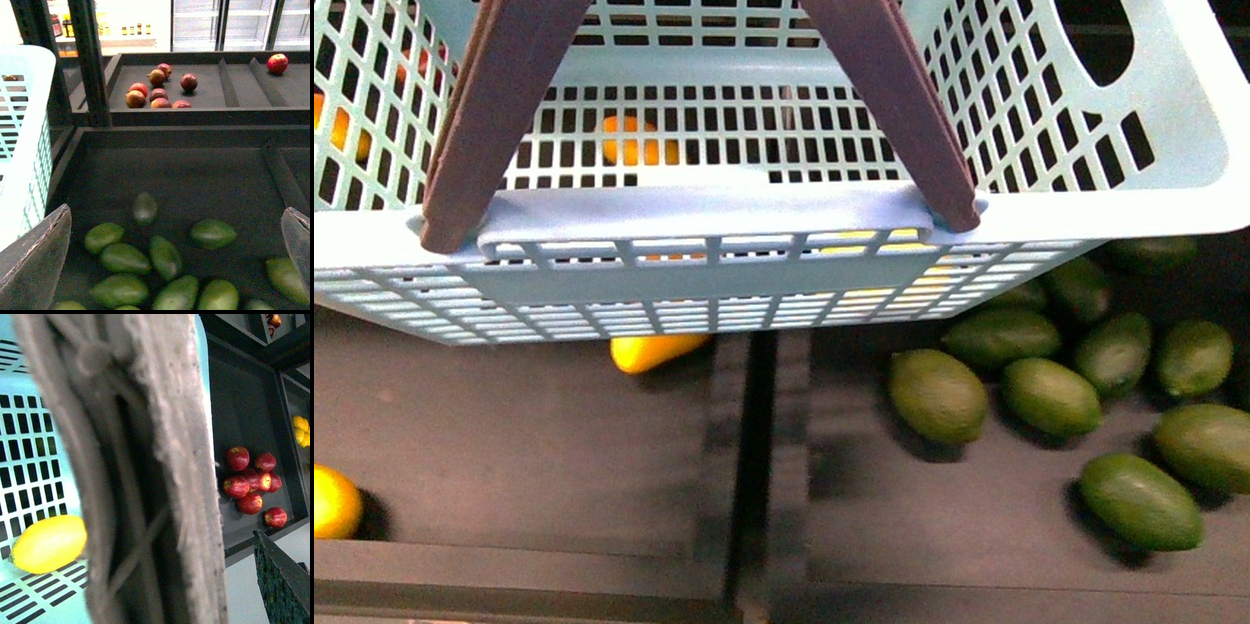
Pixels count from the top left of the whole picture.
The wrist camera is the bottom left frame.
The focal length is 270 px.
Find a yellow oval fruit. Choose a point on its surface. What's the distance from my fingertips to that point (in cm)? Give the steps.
Where the fingertips would meet: at (217, 535), depth ≈ 10.2 cm
Yellow oval fruit: at (50, 542), depth ≈ 28.8 cm
Forward = object depth - fingertip depth = 28.8 - 10.2 = 18.6 cm
Right of the fingertips ≈ -16.4 cm
Down from the fingertips ≈ 4.8 cm
Total distance = √(forward² + right² + down²) = √(18.6² + (-16.4)² + 4.8²) = 25.3 cm
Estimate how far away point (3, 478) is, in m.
0.284
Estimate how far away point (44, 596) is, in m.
0.264
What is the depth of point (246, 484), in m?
0.785
